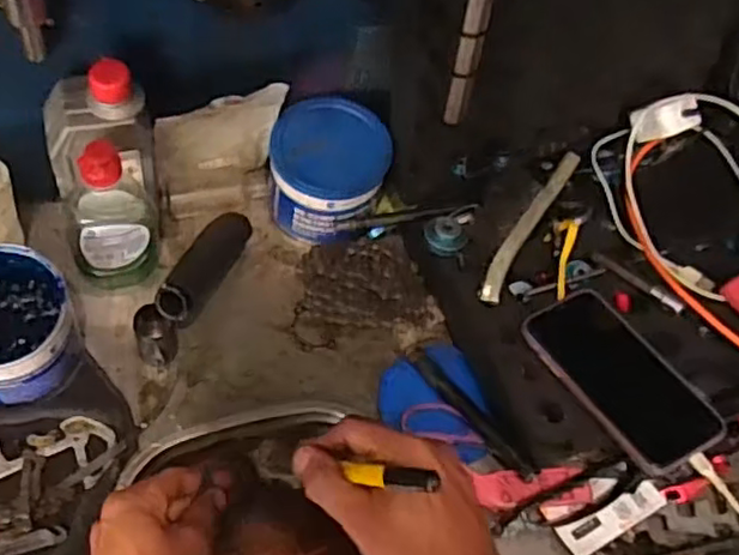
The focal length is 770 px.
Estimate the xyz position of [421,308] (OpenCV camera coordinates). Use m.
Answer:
(0.044, 0.028, 0.693)

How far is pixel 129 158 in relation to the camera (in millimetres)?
598

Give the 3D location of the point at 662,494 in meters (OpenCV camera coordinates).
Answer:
(0.230, 0.173, 0.633)

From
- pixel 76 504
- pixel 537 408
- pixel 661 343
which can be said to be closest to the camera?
pixel 76 504

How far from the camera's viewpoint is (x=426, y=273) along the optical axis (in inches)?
28.08

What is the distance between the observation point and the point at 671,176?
2.464ft

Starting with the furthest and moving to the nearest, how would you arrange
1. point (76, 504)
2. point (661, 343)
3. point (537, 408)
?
point (661, 343), point (537, 408), point (76, 504)

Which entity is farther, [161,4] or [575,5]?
[575,5]

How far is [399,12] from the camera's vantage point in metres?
0.59

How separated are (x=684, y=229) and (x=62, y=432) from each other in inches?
22.53

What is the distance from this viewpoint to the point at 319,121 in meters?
0.67

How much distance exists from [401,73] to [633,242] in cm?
25.4

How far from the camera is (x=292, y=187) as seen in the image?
2.131 feet

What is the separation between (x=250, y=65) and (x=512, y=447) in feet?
1.22

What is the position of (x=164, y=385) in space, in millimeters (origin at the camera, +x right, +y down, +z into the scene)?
(-173, 90, 625)

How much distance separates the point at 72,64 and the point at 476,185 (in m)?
0.37

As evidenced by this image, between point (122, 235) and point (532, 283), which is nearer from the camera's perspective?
point (122, 235)

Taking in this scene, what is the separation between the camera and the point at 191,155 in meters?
0.66

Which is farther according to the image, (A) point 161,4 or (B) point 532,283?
(B) point 532,283

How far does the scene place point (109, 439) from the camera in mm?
585

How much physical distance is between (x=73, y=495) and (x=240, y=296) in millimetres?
217

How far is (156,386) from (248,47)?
0.29 meters

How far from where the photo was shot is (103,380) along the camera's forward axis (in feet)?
2.00
